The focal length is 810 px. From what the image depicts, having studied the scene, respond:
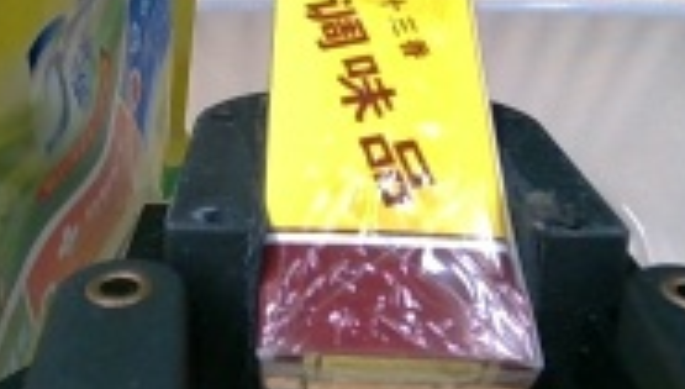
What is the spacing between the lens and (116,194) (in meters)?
0.169

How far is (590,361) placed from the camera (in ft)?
0.263

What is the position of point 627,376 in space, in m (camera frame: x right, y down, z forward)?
(0.025, 0.016, 0.075)

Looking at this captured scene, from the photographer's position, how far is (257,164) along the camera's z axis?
0.084 m

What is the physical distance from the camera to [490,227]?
0.257 feet

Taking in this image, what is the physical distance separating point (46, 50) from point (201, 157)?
0.045m

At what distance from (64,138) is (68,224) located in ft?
0.069

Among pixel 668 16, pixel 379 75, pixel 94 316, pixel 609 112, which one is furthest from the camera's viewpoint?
pixel 609 112

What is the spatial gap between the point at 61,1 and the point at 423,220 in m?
0.068

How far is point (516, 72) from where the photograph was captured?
0.828ft

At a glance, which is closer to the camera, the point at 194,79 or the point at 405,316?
the point at 405,316

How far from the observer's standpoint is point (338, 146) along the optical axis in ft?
0.272

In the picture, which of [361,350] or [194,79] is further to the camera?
[194,79]

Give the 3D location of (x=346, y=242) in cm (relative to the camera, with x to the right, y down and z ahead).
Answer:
(0.0, 0.4, 7.7)

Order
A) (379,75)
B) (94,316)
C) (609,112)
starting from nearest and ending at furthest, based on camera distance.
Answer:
1. (94,316)
2. (379,75)
3. (609,112)

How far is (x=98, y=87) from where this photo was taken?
0.474ft

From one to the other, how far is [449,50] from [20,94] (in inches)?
2.42

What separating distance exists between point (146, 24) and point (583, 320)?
126 mm

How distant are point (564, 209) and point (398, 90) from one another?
0.070 ft

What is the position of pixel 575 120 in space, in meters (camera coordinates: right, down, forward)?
(0.077, -0.025, 0.272)

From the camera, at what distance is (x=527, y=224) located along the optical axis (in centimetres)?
7.9

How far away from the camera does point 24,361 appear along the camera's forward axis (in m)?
0.137
